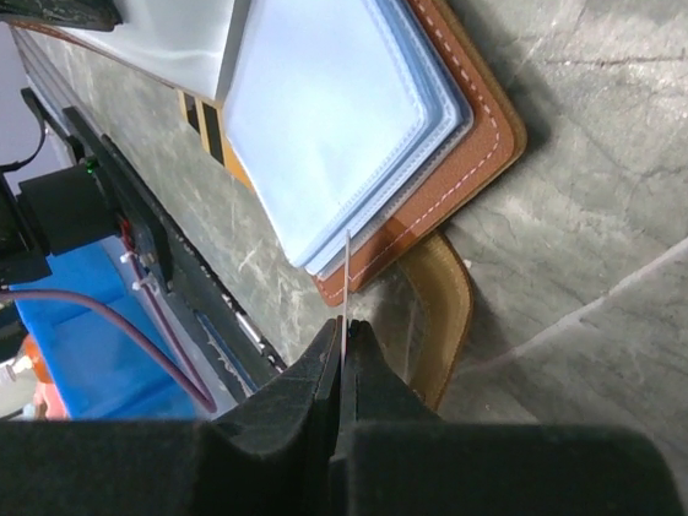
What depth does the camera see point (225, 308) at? 33.2 cm.
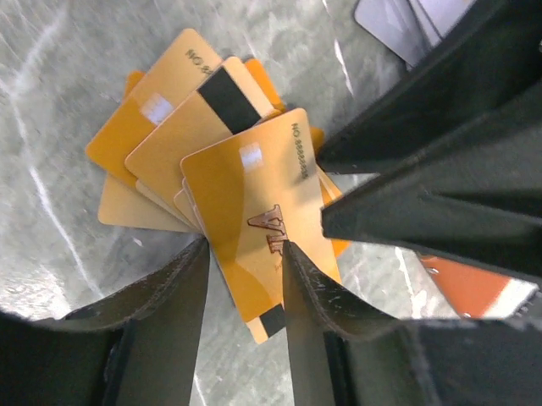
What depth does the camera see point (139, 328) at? 6.4 cm.
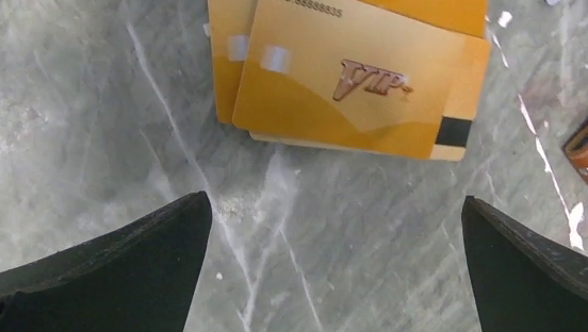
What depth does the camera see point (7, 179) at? 15.9 cm.
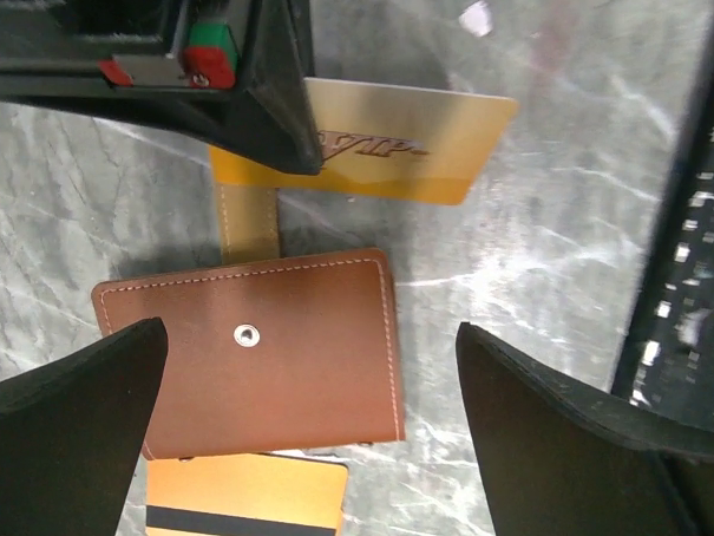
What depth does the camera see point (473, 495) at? 22.5 cm.
